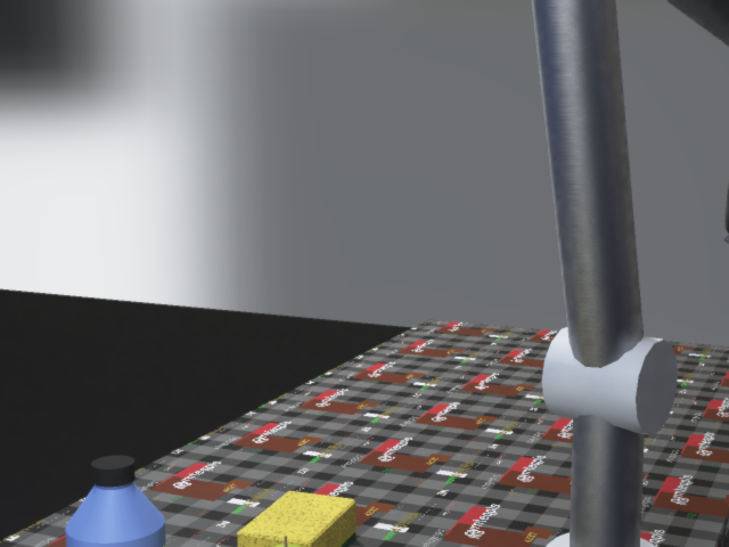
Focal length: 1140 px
Prompt: Of pixel <678, 494> and pixel <554, 365>, which lies nearer to the camera?
A: pixel <678, 494> B: pixel <554, 365>
Response: B: pixel <554, 365>

Prompt: How far would I have to move to get from pixel <355, 388> to pixel <440, 435> in a straight line?
A: 363 mm B: 551 mm C: 157 mm D: 239 mm
Response: D: 239 mm

Prompt: Figure out whether pixel <440, 435> or pixel <168, 509> is nearer the camera.
A: pixel <440, 435> B: pixel <168, 509>
Response: B: pixel <168, 509>

Prompt: Depth order question: does pixel <556, 381> come after pixel <439, 431> going away from the camera?
A: No B: Yes
Response: A: No

Prompt: Work out how far pixel <678, 494> is from pixel <556, 381>.
A: 174 mm B: 342 mm C: 244 mm
Response: B: 342 mm

Prompt: I'd like to know the distance between pixel <439, 431> and pixel <168, 509>.
A: 122 mm B: 214 mm C: 378 mm
Response: C: 378 mm

Prompt: How far back from the lens is pixel <355, 388>?
A: 516 mm B: 1086 mm C: 1574 mm D: 749 mm
Response: C: 1574 mm

